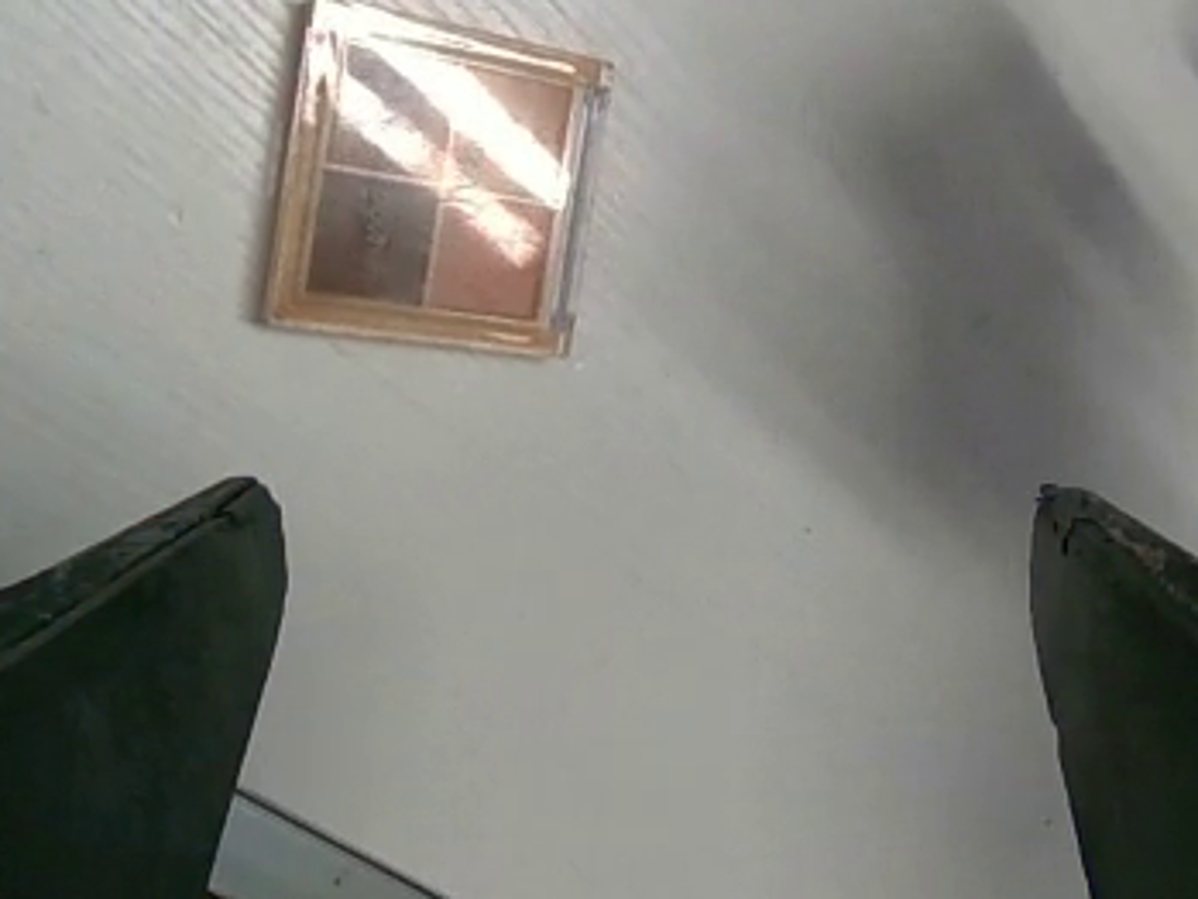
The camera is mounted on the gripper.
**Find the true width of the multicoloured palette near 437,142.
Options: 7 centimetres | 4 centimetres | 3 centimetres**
7 centimetres

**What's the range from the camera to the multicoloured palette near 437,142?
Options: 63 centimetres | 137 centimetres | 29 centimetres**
29 centimetres

